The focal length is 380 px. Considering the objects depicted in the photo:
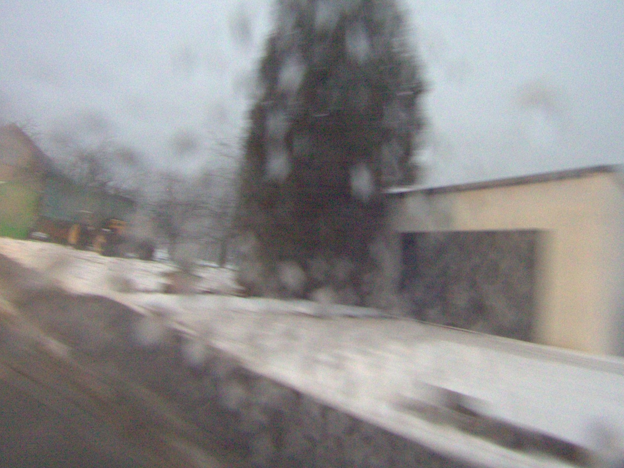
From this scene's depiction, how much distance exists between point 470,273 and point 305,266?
3691 mm

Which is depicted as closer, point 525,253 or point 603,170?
point 603,170

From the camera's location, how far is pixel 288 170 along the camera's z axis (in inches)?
328

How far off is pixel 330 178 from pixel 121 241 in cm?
954

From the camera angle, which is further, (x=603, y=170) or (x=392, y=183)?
(x=392, y=183)

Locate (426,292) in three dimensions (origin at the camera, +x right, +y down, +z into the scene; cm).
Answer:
(284, 140, 937)

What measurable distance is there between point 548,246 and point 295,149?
212 inches

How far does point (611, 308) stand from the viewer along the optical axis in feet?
20.0

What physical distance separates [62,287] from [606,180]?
387 inches

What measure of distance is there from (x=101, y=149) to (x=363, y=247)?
708 inches

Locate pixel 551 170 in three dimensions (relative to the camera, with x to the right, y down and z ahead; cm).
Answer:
(450, -115, 704)

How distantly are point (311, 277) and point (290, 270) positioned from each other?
1.69ft

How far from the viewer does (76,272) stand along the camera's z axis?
29.6 ft

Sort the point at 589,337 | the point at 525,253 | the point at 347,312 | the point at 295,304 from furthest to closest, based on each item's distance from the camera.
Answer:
the point at 347,312
the point at 295,304
the point at 525,253
the point at 589,337

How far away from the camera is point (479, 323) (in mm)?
8071

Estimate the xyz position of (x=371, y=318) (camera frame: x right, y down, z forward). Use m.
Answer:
(1.37, 1.88, 8.81)

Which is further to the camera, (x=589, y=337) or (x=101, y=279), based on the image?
(x=101, y=279)

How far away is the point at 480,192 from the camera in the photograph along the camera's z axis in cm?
825

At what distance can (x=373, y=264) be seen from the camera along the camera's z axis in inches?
390

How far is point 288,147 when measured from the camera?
8.80 m

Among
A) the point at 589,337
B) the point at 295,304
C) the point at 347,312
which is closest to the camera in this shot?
the point at 589,337

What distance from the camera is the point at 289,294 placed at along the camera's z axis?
8.54 metres

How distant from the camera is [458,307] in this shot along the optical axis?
8.57m
